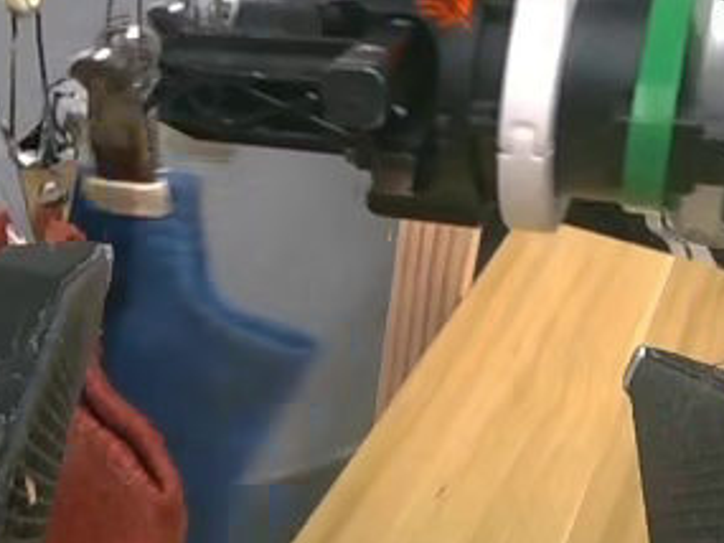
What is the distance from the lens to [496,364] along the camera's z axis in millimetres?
498

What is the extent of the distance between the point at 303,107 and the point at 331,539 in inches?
9.28

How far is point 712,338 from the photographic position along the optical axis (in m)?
0.505

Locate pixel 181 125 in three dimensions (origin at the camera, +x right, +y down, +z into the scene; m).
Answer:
(-0.040, -0.032, 0.218)

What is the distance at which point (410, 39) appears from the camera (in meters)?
0.206

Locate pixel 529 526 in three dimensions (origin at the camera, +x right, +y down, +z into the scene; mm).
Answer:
(67, 103, 404)

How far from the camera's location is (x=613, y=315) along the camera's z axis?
52.8cm

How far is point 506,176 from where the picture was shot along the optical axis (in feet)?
0.688

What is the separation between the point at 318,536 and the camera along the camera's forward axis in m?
0.399

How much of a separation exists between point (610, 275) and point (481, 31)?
1.224ft

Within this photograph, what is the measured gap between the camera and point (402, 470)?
43.3cm

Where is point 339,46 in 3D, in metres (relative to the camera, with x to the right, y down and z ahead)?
(-0.005, -0.047, 0.209)

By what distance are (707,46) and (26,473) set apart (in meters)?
0.167

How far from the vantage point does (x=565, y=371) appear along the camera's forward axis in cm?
49.1

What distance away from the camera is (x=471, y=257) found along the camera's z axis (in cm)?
71.3
